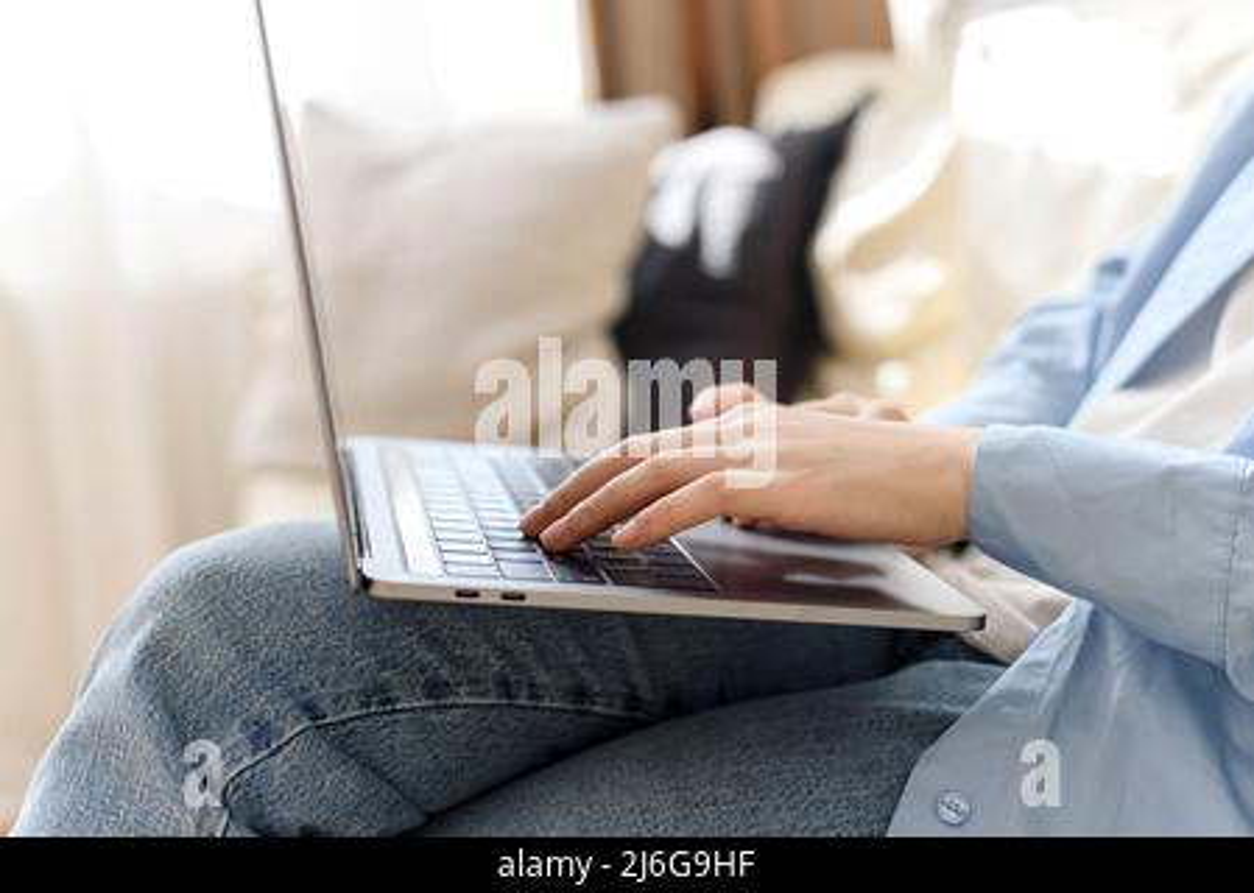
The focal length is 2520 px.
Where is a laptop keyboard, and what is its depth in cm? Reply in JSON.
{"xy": [498, 509], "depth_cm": 102.6}
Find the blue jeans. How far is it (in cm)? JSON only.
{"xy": [478, 710], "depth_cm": 95.7}
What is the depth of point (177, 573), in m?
0.957
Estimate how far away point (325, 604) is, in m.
0.957
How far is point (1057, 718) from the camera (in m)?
0.934
